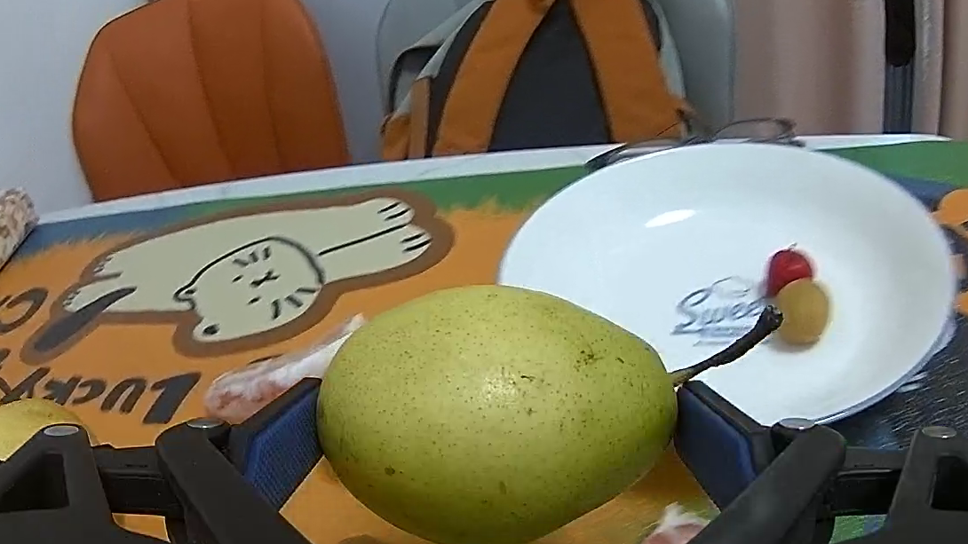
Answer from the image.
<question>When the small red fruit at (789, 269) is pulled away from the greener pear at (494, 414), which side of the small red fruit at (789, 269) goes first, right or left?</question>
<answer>right</answer>
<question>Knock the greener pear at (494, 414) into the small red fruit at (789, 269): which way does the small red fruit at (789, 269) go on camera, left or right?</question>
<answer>right</answer>
